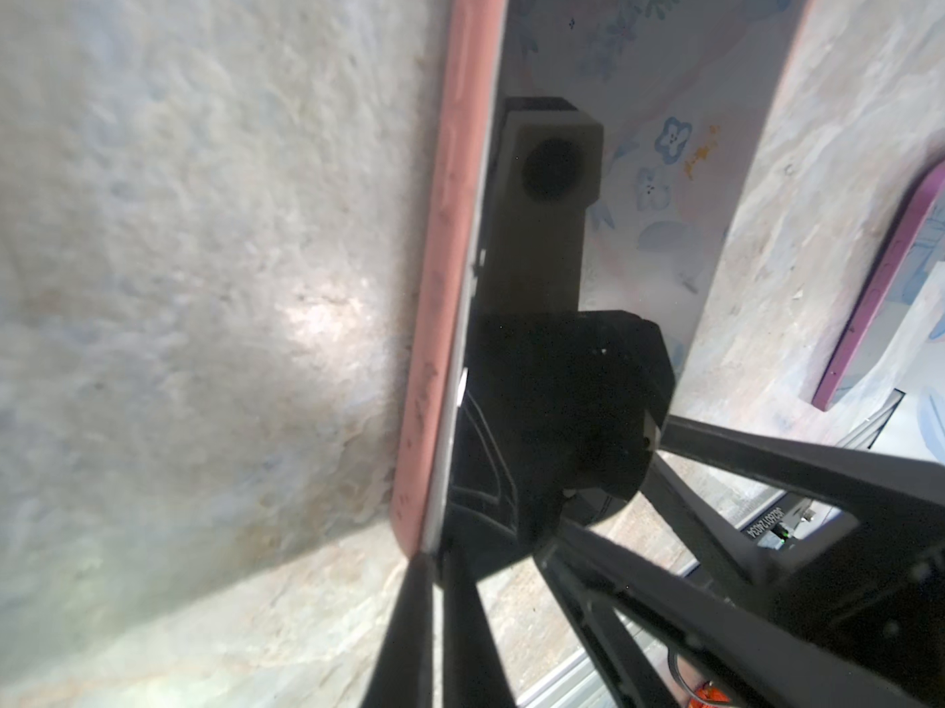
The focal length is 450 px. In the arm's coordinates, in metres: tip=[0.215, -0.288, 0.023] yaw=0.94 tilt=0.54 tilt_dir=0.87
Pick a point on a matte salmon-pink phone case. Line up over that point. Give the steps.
Matte salmon-pink phone case: at (450, 253)
Spot straight below the gripper: (396, 518)
Error right in the picture ~ 0.009 m
Error up in the picture ~ 0.062 m
Picture right, in the arm's axes = (cos(yaw), sin(yaw)) = (cos(0.94), sin(0.94)) = (0.590, 0.808)
Picture up, in the arm's axes = (-sin(yaw), cos(yaw)) = (-0.808, 0.590)
Move = error right * picture right + error up * picture up = 0.009 * (0.590, 0.808) + 0.062 * (-0.808, 0.590) = (-0.045, 0.044) m
Goal = tip + move = (0.215, -0.288) + (-0.045, 0.044) = (0.170, -0.244) m
Distance to move = sqrt((-0.045)**2 + 0.044**2) = 0.063 m
Lined up to begin with (within 0.02 m)? 0.063 >= 0.02, so no
